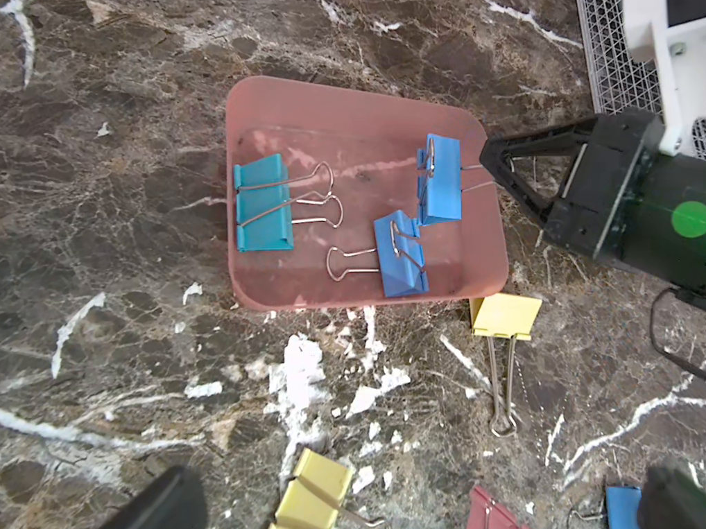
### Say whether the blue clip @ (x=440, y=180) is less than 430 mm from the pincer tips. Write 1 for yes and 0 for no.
1

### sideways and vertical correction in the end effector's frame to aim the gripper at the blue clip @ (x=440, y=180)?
12 mm right / 22 mm down

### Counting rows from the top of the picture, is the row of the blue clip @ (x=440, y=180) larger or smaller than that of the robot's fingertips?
smaller

